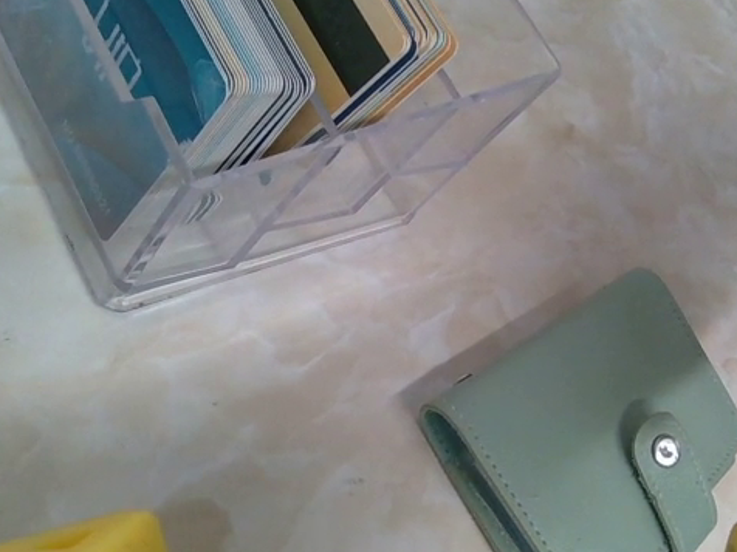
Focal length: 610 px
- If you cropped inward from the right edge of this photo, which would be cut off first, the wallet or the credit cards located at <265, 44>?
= the wallet
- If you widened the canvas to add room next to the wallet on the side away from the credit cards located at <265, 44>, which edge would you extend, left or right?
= right
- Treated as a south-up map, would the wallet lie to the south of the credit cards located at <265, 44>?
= no
